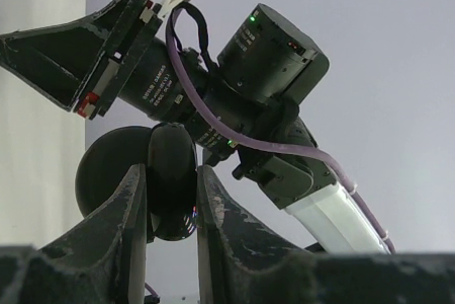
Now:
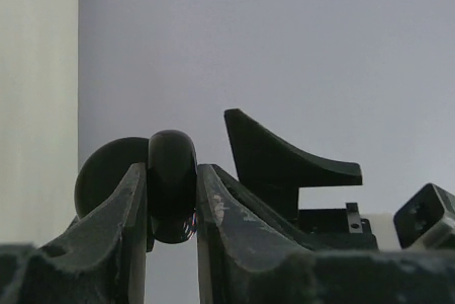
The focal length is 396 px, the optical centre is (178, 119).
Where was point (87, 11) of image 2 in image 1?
hidden
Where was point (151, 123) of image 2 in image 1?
hidden
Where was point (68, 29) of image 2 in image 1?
hidden
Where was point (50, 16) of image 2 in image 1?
hidden
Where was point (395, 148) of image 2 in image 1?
[390, 150]
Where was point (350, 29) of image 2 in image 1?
[346, 37]
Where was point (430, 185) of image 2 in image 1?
moved
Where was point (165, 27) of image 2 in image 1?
hidden
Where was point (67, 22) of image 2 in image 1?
hidden
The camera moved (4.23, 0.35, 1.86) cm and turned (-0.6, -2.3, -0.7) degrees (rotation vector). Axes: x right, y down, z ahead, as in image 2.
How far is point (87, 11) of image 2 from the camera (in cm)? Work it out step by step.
In image 1: hidden, so can't triangulate
Estimated depth ≈ 77.3 cm
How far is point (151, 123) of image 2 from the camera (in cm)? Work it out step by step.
In image 1: hidden, so can't triangulate
Estimated depth ≈ 80.4 cm
